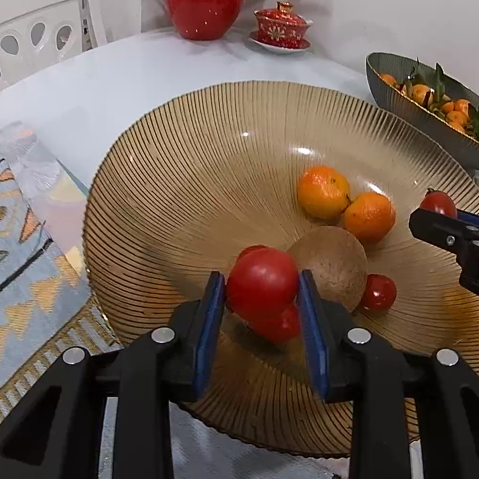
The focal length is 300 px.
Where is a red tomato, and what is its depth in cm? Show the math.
Position in the image: (262, 284)
Opposite edges: (253, 250), (268, 317)
Apparent span = √((268 − 253)² + (317 − 250)²) = 69 px
Actual span ≈ 2.7 cm
Depth = focal length × actual span ÷ apparent span = 300 × 2.7 ÷ 69 = 11.7 cm
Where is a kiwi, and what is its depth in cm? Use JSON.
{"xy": [335, 258], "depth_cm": 16.4}
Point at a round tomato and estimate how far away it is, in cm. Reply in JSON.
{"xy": [437, 201], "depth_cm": 16.3}
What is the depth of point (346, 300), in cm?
15.8
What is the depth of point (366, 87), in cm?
48.0
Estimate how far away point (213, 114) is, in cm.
22.7
